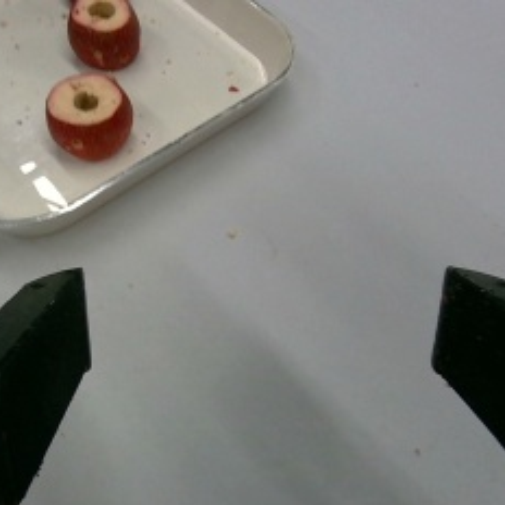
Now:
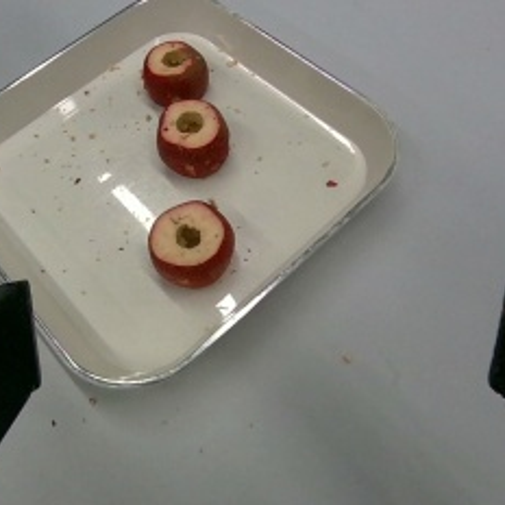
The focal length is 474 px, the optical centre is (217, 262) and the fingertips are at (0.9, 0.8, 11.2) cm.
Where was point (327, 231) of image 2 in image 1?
[221, 112]
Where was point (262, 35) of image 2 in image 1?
out of view
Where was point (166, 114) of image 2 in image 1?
[79, 1]
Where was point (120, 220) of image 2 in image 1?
[22, 98]
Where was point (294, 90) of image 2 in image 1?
[209, 10]
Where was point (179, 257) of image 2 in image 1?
[74, 117]
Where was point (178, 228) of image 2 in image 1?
[77, 94]
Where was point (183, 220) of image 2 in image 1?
[83, 87]
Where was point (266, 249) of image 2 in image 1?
[164, 134]
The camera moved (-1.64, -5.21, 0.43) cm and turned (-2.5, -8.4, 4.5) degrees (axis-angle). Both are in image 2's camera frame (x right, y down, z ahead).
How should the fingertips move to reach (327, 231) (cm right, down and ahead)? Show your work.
In image 1: (221, 112)
Lens distortion: small
Without the rotation = (221, 112) rotated by (2.5, 8.4, -4.5) degrees = (279, 85)
Shift in y = 85 − 231 = -146 px
Pixels from centre = 85 − 262 = -177 px
Depth = (focal length × move down − pixels from centre × move ahead) ÷ shift = (474 × (-5.21) − (-177) × 0.43) ÷ (-146) = (-2469.54 − (-76.11)) ÷ (-146) = -2393.43 ÷ (-146) = 16.4 cm
Right of the camera = (x − centre x) × depth ÷ focal length = (327 − 217) × 16.4 ÷ 474 = 3.8 cm
Down from the camera = (y − centre y) × depth ÷ focal length = (231 − 262) × 16.4 ÷ 474 = -1.1 cm
From the fingertips = (right, down, depth) − fingertips = (3.8, -1.1, 16.4) − (0.9, 0.8, 11.2) = (2.9, -1.9, 5.2) cm
Would the fingertips close on that exact spot? no
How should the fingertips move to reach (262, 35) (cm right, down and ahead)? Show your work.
In image 1: out of view, so can't triangulate
Depth by eye ≈ 20.9 cm
Right of the camera = (x − centre x) × depth ÷ focal length = (262 − 217) × 20.9 ÷ 474 = 2.0 cm
Down from the camera = (y − centre y) × depth ÷ focal length = (35 − 262) × 20.9 ÷ 474 = -10.0 cm
From the fingertips = (right, down, depth) − fingertips = (2.0, -10.0, 20.9) − (0.9, 0.8, 11.2) = (1.1, -10.8, 9.7) cm
Would the fingertips close on that exact spot? no
